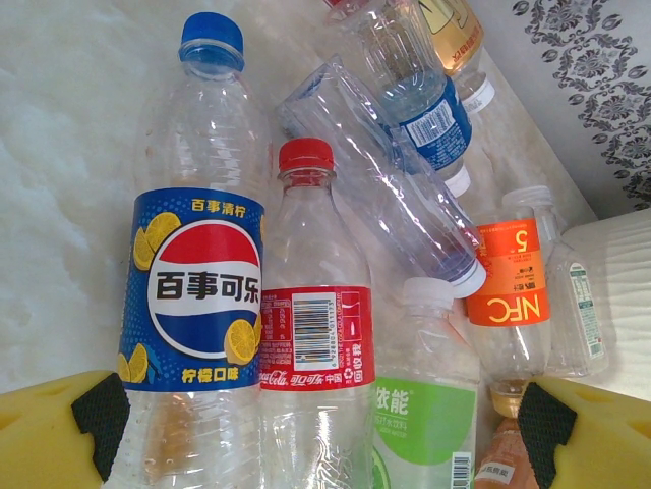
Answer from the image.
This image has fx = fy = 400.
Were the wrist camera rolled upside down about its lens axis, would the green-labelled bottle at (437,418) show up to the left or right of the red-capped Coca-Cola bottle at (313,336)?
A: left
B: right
A
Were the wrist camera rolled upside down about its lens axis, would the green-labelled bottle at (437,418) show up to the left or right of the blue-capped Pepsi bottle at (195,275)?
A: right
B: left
B
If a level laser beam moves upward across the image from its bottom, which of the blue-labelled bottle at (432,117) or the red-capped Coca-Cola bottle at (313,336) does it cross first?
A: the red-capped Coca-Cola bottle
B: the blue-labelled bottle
A
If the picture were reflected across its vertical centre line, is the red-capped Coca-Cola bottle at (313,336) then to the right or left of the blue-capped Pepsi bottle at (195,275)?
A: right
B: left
B
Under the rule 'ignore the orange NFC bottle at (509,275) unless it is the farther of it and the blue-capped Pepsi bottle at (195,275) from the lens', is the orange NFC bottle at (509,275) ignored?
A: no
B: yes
A
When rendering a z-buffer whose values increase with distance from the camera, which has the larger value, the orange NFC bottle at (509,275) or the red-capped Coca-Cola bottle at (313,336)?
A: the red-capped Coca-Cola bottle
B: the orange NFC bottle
B
